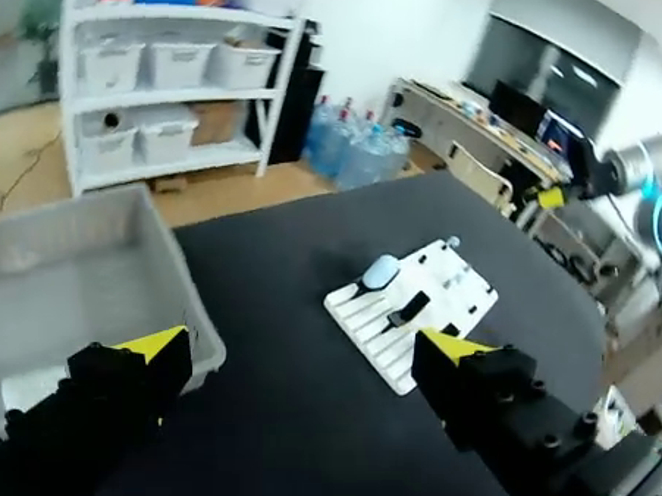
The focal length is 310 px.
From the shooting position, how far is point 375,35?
6.719 ft

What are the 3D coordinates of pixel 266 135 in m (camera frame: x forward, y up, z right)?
(1.742, 0.673, -0.383)

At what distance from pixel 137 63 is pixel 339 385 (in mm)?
1434

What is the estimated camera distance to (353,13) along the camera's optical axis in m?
1.791

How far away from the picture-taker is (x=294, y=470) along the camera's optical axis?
0.226m

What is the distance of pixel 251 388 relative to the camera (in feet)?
0.905

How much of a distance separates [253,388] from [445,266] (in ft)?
1.233

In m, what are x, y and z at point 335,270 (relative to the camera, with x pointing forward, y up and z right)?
(0.434, -0.032, 0.006)

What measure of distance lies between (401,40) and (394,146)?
1182 millimetres

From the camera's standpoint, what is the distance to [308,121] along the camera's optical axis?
192.2cm

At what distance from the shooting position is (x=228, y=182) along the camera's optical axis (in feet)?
5.749

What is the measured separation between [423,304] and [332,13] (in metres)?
2.159

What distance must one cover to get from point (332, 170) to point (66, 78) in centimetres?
169.4

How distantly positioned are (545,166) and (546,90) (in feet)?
3.186

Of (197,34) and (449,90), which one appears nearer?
(197,34)

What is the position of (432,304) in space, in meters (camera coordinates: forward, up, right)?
(0.434, -0.084, 0.149)

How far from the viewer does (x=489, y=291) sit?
49.4 centimetres

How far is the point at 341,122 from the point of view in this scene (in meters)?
1.937

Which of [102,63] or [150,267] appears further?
[102,63]

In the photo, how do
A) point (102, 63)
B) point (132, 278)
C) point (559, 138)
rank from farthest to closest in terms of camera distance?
point (559, 138) > point (102, 63) > point (132, 278)

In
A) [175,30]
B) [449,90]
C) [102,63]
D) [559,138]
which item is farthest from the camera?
[449,90]

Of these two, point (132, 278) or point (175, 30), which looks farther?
point (175, 30)

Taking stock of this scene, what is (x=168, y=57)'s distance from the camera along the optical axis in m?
1.041
